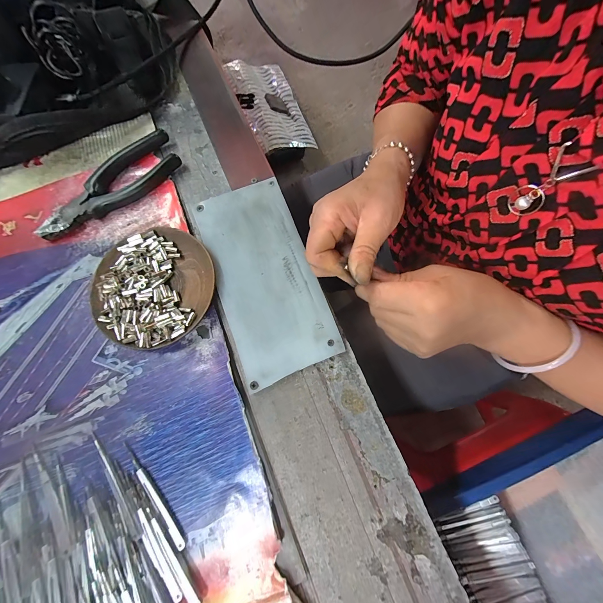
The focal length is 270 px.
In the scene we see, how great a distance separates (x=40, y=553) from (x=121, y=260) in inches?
9.34

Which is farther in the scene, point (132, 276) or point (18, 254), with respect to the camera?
point (18, 254)

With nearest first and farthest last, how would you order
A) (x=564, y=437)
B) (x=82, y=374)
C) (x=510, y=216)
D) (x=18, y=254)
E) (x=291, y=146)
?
(x=510, y=216)
(x=82, y=374)
(x=18, y=254)
(x=564, y=437)
(x=291, y=146)

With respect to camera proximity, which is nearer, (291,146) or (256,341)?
(256,341)

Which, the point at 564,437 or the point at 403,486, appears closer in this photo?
the point at 403,486

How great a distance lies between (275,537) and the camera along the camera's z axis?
0.208 m

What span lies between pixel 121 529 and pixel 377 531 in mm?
199

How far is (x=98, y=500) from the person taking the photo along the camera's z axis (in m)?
0.220

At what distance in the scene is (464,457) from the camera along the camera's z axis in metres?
0.394

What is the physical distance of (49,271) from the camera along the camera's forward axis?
280 mm

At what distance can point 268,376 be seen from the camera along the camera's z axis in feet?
0.792

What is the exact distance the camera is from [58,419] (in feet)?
0.797

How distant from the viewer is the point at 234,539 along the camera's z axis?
215 mm

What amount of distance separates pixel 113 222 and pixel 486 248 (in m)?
0.367

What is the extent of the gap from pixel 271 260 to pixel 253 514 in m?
0.218

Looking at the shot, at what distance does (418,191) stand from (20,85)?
440 mm

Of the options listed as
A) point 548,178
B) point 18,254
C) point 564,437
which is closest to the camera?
point 548,178

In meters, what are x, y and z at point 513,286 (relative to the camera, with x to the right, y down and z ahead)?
(0.181, -0.013, 0.233)

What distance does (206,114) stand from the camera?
322 millimetres

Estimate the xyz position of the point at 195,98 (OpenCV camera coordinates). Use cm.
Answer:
(-12.8, -24.6, 33.0)

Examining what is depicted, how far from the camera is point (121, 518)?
215 millimetres

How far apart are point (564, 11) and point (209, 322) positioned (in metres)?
0.320

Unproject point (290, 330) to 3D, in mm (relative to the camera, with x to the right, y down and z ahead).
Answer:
(-10, 26, 251)
